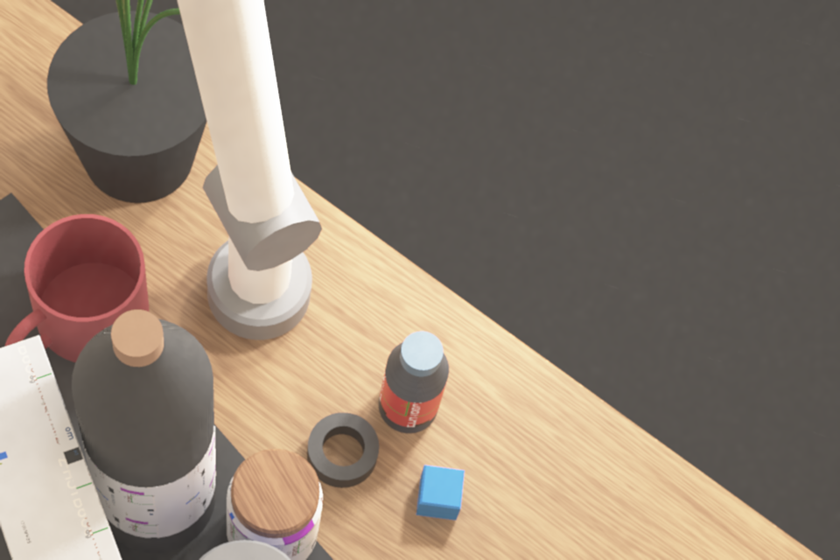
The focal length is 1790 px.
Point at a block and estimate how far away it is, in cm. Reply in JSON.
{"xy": [440, 493], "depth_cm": 132.1}
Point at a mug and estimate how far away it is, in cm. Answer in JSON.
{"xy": [81, 282], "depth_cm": 139.0}
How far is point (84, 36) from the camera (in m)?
1.358
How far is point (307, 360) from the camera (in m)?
1.387
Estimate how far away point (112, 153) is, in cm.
131.8
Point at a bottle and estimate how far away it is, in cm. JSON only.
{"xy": [148, 430], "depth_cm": 109.2}
